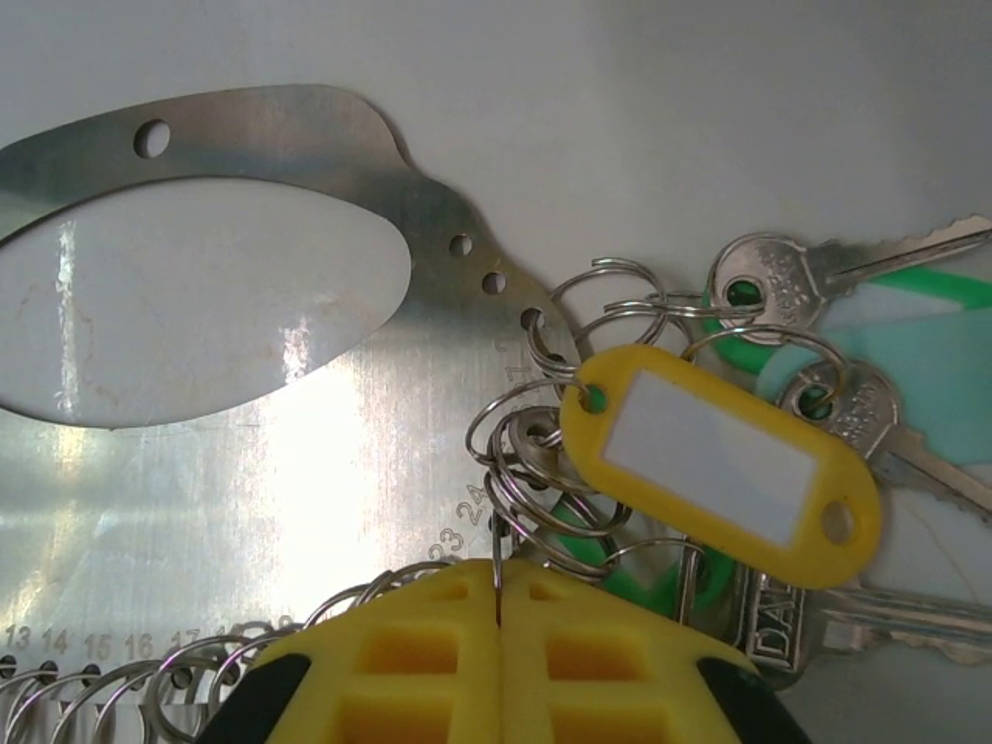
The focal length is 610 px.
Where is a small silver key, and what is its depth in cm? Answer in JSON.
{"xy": [766, 267], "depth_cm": 9.9}
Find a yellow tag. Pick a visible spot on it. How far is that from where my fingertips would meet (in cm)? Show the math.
Where the fingertips would meet: at (501, 589), depth ≈ 9.4 cm
Yellow tag: at (673, 440), depth ≈ 8.3 cm
Forward = object depth − fingertip depth = 8.3 − 9.4 = -1.1 cm
Right of the fingertips ≈ 2.3 cm
Down from the fingertips ≈ -2.4 cm
Distance = √(forward² + right² + down²) = √((-1.1)² + 2.3² + (-2.4)²) = 3.5 cm
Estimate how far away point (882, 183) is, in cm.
9.7
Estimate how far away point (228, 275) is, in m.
0.121
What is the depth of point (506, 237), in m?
0.110
